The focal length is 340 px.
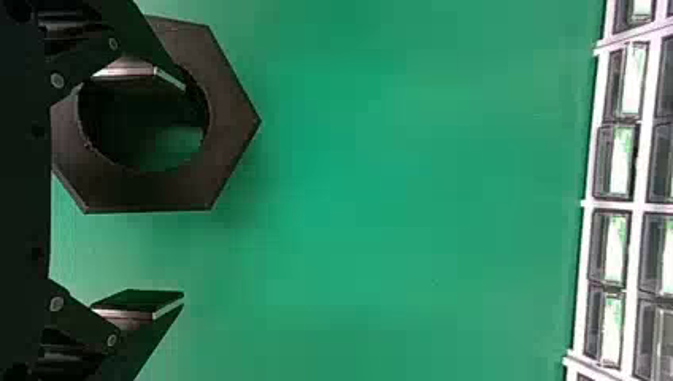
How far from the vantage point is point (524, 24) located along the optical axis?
1.047 feet

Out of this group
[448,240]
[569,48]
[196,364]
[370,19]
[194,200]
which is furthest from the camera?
[569,48]

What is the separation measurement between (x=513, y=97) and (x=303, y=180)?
21.3 centimetres

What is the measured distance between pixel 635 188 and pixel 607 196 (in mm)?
24

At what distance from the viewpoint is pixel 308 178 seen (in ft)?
0.904

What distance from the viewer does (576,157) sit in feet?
1.164

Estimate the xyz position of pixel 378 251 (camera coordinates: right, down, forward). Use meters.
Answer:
(0.035, 0.050, 0.298)

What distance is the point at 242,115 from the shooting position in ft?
0.697

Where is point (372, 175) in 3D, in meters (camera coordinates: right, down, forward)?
(0.029, -0.015, 0.290)

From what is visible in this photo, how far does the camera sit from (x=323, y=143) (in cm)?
27.7

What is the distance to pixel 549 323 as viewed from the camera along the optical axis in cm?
35.4

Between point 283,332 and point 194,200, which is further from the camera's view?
point 283,332

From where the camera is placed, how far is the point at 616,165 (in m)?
0.326

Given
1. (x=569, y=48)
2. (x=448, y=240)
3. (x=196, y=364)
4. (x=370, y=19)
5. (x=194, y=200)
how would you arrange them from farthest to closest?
(x=569, y=48) → (x=448, y=240) → (x=370, y=19) → (x=196, y=364) → (x=194, y=200)

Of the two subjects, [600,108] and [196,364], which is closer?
[196,364]

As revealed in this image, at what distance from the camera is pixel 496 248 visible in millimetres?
329

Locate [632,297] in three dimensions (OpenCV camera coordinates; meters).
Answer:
(0.272, 0.096, 0.313)

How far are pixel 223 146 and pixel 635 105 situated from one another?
373 mm

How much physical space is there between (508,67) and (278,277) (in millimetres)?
279

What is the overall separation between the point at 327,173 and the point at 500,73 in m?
0.187

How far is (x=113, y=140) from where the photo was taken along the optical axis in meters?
0.243

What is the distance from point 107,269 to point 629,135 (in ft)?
1.506
